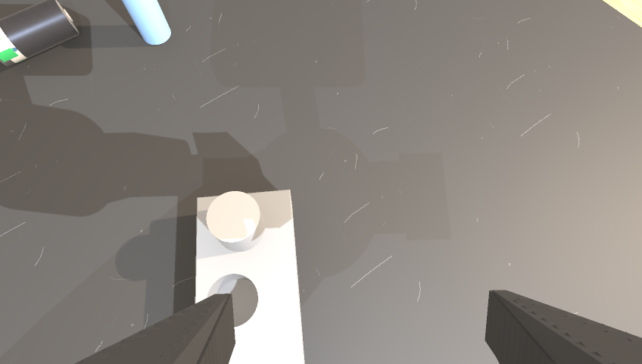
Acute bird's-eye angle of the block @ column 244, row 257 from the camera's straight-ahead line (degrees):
10
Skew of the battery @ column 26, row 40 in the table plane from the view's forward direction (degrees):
51
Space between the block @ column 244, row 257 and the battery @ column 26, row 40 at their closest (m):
0.163
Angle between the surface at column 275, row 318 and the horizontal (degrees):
0
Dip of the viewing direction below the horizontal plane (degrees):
68
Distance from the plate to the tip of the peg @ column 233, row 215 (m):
0.021
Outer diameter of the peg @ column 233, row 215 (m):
0.025
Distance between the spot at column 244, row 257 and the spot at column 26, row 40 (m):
0.210
